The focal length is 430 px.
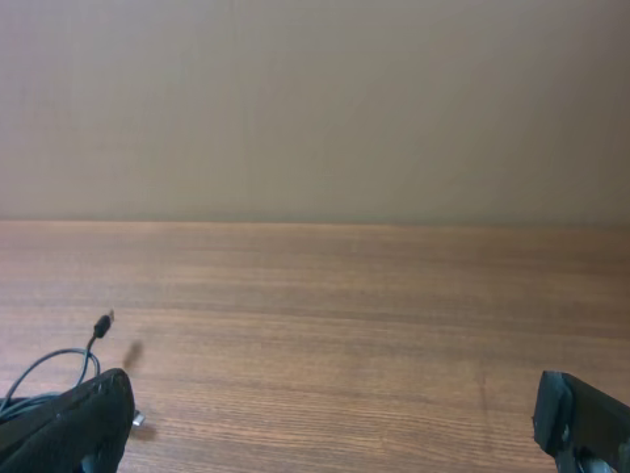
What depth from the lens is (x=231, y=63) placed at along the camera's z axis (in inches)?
22.82

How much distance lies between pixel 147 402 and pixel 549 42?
58.2 cm

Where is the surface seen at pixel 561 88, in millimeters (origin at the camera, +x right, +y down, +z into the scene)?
(315, -189, 521)

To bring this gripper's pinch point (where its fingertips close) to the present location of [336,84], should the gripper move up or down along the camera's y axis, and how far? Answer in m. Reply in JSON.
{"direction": "up", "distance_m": 0.238}

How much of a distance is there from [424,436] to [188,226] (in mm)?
486

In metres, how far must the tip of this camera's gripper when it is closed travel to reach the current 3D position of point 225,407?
0.270

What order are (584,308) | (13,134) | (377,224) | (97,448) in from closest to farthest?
(97,448)
(584,308)
(377,224)
(13,134)

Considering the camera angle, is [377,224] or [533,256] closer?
[533,256]

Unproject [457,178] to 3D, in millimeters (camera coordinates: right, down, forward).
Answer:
(204, -83, 596)

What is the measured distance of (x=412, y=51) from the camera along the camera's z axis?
1.754 feet

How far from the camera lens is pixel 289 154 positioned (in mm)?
623

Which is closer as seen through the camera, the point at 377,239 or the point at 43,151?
the point at 377,239

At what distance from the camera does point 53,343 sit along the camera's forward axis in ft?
1.395

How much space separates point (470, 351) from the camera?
36.8 centimetres

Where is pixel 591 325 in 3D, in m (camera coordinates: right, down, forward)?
(0.263, 0.084, 0.386)

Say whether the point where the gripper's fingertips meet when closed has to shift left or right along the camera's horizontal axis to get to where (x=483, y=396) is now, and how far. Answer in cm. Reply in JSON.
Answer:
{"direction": "right", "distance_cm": 12.6}

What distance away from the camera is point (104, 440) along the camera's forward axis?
0.284 ft

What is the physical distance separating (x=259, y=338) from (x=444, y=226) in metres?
0.330

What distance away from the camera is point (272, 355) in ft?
1.267

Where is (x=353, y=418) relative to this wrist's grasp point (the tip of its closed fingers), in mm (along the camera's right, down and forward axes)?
(24, 101, 220)

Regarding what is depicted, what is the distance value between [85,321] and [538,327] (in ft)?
1.493

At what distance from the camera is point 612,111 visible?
0.520 metres

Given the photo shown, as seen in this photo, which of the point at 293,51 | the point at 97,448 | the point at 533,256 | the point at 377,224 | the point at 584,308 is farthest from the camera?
the point at 377,224

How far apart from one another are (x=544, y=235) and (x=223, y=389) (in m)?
0.456

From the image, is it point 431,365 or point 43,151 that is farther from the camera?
point 43,151

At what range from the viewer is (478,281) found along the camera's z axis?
469 millimetres

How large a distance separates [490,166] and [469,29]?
0.591 feet
